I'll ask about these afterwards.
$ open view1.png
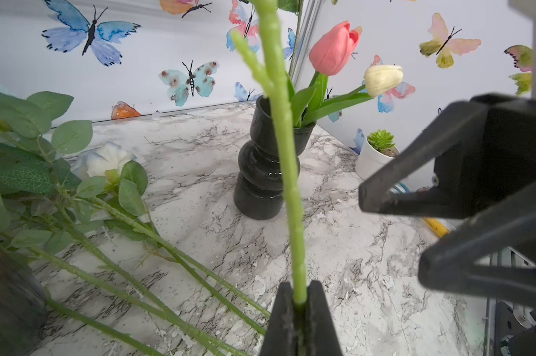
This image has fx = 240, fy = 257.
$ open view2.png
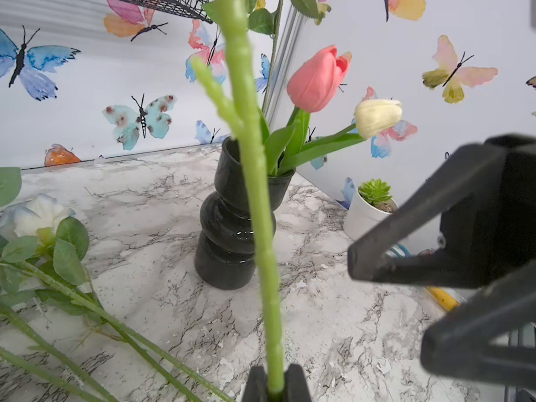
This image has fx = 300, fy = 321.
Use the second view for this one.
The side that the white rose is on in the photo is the left.
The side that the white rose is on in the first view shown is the left.
